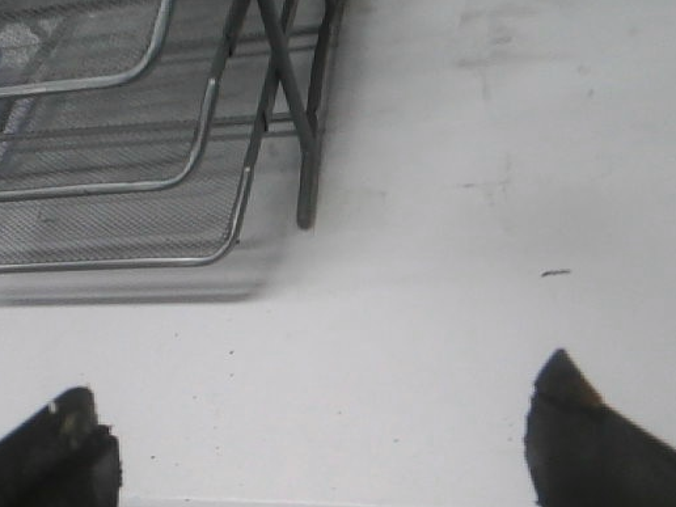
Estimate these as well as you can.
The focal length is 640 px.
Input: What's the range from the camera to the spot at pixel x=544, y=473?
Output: 109 mm.
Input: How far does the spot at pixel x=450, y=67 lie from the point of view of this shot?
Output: 484 mm.
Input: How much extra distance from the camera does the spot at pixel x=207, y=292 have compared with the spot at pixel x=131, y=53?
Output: 109 mm.
